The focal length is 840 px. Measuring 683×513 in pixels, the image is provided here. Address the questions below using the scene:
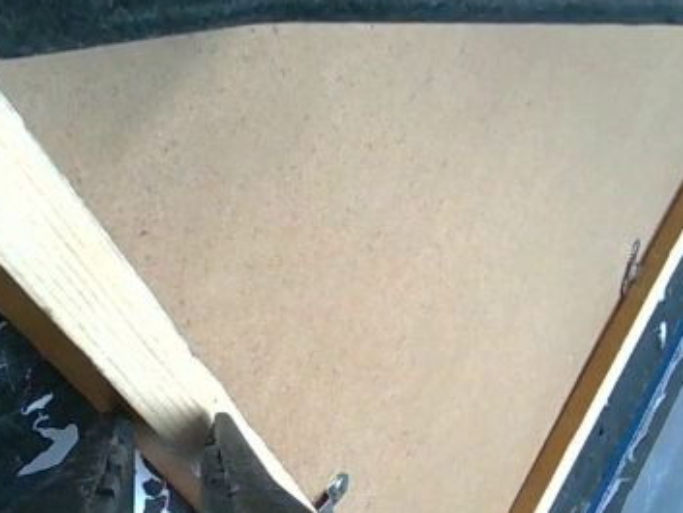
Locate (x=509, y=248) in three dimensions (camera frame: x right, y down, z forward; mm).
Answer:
(48, -2, 265)

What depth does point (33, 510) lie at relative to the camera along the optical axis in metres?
0.090

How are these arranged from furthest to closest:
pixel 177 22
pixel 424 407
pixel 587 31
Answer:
pixel 587 31
pixel 424 407
pixel 177 22

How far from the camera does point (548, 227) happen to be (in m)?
0.285

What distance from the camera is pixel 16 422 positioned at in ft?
0.436

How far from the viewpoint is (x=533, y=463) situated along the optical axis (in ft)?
1.115

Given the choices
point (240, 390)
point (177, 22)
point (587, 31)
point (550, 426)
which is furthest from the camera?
point (550, 426)

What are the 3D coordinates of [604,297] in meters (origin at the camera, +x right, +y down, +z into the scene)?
(0.101, 0.017, 0.355)

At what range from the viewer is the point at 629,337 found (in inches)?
14.59

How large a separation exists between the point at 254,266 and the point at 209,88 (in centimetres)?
3.7

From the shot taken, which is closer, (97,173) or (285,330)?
(97,173)

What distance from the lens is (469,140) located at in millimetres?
226

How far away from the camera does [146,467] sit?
0.163 metres

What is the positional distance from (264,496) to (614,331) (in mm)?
295

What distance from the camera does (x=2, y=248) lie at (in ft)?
0.336

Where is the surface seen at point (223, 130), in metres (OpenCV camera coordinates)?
(-0.021, -0.022, 0.148)

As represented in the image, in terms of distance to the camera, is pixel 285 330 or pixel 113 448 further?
pixel 285 330

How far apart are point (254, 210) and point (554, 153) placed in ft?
0.457

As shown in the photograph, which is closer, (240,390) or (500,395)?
(240,390)

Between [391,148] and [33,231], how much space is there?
10.5 centimetres

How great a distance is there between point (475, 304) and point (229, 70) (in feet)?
0.429

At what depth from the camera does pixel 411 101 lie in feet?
0.647
